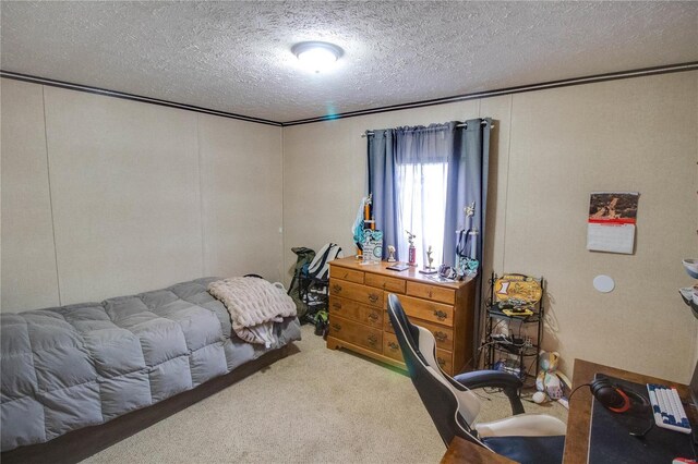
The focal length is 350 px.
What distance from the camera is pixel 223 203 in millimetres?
3850

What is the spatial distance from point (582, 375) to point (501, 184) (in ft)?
5.50

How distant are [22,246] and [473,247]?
11.3ft

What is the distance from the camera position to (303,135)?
4156 mm

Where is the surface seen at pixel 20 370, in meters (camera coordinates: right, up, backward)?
(-1.65, -0.70, -1.75)

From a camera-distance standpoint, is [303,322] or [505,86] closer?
[505,86]

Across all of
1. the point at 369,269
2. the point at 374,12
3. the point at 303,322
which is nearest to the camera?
the point at 374,12

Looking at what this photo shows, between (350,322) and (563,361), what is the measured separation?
1707 mm

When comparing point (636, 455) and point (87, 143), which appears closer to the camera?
point (636, 455)

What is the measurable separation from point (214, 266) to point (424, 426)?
8.69 feet

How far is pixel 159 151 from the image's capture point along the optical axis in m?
3.30

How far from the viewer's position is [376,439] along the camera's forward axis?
84.7 inches

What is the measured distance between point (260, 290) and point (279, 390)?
792mm

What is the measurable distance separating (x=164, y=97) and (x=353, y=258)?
227 cm

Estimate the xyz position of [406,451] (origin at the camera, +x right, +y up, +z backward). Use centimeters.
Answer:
(34, -129, -205)

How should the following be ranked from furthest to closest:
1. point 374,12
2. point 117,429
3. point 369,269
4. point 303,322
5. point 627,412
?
point 303,322
point 369,269
point 117,429
point 374,12
point 627,412

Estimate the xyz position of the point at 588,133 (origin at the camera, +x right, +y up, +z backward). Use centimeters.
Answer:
(168, 69, -245)

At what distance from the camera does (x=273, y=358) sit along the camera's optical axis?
3.07 m

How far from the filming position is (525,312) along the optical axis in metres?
2.56

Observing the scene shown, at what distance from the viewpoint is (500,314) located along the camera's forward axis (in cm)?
258

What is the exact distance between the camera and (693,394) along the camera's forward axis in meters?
1.29

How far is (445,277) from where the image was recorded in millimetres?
2791

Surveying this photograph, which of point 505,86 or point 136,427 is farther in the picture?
point 505,86
